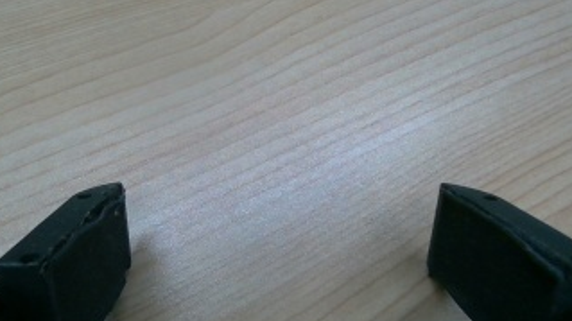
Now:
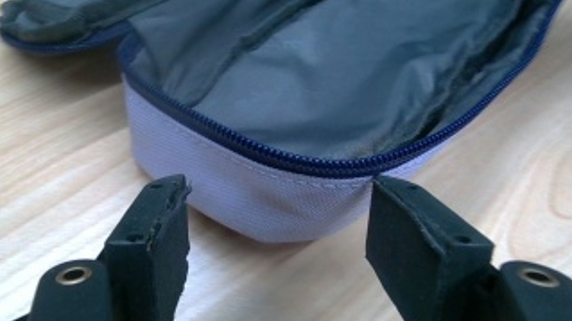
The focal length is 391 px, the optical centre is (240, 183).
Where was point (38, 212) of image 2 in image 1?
out of view
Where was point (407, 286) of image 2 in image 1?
on the gripper
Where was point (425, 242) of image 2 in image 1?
on the gripper
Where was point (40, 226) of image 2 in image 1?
[346, 1]
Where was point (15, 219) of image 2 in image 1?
out of view
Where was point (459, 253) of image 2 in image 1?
on the gripper
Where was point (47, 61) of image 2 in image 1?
out of view
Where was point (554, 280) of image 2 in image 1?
on the gripper
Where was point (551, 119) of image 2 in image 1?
out of view
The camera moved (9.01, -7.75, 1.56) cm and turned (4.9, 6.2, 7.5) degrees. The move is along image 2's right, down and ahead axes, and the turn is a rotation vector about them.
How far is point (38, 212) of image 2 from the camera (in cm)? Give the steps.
In image 1: out of view, so can't triangulate
Estimated depth ≈ 14.7 cm
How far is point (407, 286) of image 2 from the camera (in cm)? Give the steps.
In image 1: it moves with the camera, so can't triangulate
Estimated depth ≈ 8.0 cm
